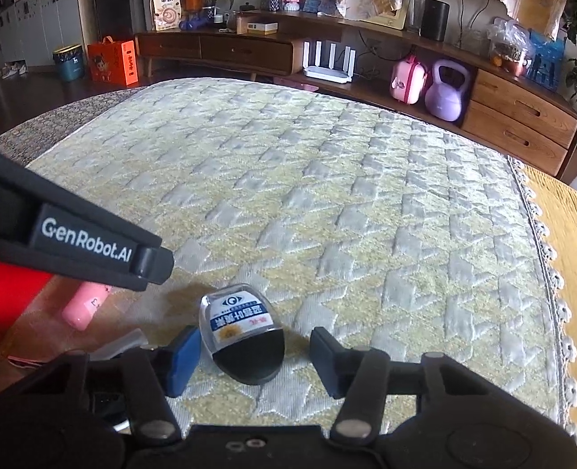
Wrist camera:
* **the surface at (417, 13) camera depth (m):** 1.240
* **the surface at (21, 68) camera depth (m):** 2.615
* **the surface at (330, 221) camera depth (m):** 0.234
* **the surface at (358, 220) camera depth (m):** 0.237
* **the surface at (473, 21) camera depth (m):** 1.170
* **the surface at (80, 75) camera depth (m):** 2.071
